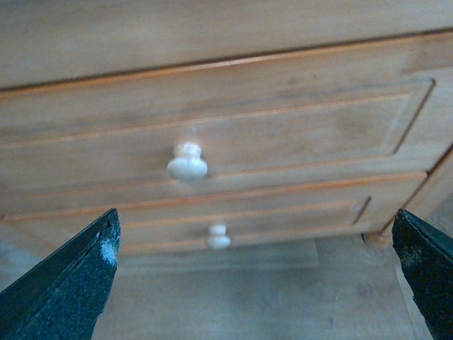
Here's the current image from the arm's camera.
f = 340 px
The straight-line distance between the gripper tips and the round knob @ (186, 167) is 0.110m.
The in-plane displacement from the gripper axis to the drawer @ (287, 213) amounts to 0.054m to the right and 0.150m down.
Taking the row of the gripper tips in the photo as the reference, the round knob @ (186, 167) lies above it.
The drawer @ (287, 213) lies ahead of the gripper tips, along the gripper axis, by 0.168m.
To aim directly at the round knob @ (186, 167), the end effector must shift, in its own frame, down.
